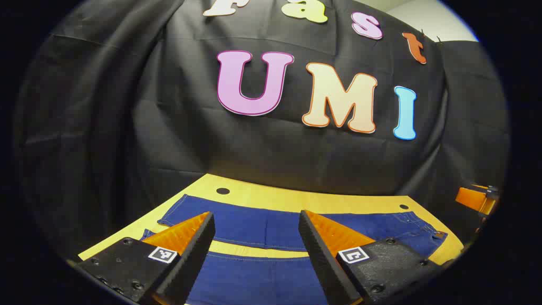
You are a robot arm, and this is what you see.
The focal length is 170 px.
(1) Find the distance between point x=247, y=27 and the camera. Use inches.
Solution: 21.3 in
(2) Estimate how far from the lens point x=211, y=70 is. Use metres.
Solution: 0.593 m
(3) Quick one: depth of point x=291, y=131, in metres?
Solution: 0.644 m
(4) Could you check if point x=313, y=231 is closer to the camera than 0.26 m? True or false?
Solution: true
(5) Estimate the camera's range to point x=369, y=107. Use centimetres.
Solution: 60.5 cm
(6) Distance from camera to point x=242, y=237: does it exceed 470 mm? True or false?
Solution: false
